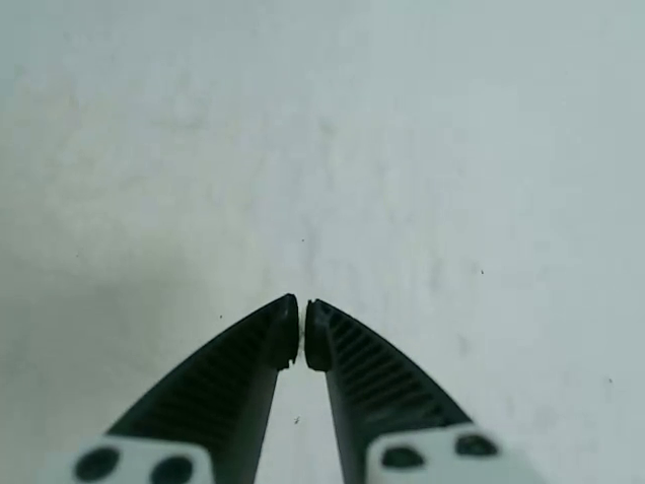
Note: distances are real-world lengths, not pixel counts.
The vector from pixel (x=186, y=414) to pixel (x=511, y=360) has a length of 0.181 metres.
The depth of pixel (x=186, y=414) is 0.089 metres.
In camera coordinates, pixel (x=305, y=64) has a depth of 0.254 metres.
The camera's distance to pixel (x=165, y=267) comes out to 0.208 metres.
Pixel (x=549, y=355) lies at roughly 0.229 metres from the camera.
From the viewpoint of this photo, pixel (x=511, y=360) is 0.225 metres away.
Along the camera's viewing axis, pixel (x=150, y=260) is 0.208 metres out.
